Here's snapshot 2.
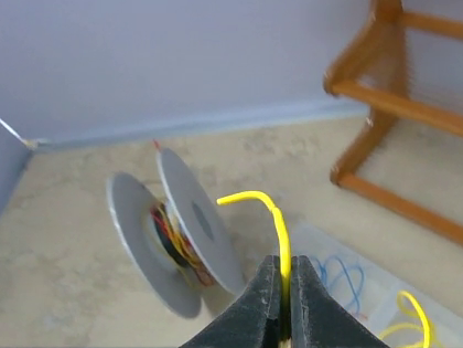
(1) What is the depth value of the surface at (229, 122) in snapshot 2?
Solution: 832 millimeters.
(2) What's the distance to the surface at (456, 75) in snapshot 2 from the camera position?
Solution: 566 millimeters.
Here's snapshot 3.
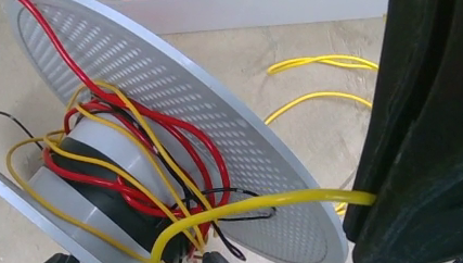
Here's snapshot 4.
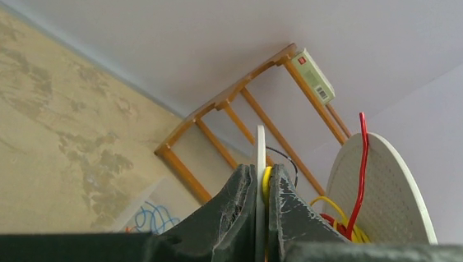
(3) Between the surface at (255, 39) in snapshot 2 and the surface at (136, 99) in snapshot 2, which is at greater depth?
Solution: The surface at (136, 99) in snapshot 2.
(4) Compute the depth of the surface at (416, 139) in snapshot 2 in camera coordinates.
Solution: 651 millimeters.
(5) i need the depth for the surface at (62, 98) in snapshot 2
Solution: 919 millimeters.
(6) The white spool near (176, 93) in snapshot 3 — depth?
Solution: 161 millimeters.
